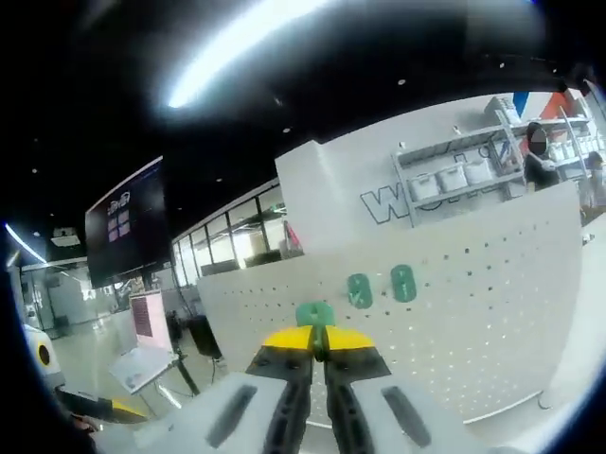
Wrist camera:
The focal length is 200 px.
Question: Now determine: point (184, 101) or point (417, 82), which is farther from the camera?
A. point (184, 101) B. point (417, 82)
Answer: B

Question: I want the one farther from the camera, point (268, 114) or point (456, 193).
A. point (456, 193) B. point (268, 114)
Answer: B

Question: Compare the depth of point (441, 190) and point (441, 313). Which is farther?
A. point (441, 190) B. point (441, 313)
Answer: A

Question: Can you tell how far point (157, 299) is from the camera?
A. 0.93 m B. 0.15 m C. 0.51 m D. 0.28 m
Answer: C

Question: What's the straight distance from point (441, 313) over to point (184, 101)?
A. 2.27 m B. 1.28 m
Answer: A

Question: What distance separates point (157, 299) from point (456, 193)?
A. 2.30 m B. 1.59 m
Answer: A

